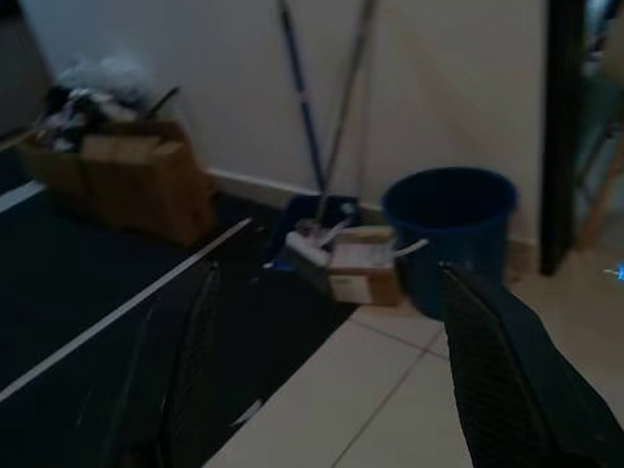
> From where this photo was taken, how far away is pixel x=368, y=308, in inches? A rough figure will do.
Pixel x=368, y=308 sits about 51 inches away.
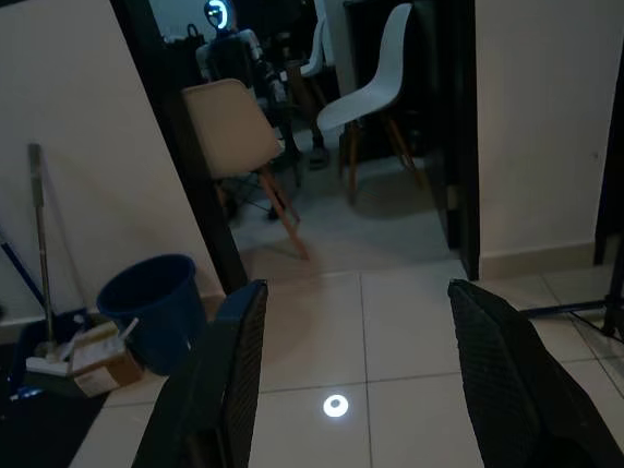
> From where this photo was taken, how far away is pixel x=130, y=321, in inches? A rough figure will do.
Pixel x=130, y=321 sits about 45 inches away.
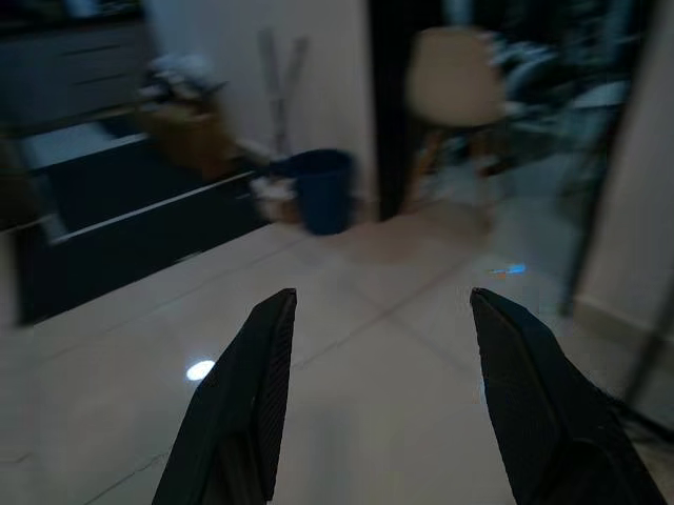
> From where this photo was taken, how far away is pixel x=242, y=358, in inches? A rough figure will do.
Pixel x=242, y=358 sits about 3 inches away.
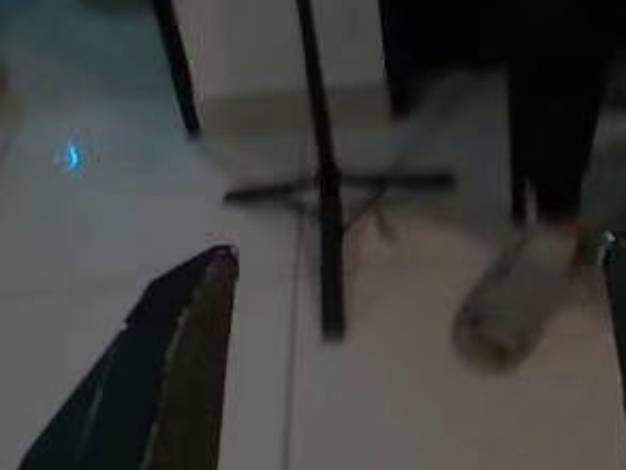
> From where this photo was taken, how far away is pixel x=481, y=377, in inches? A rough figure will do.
Pixel x=481, y=377 sits about 42 inches away.
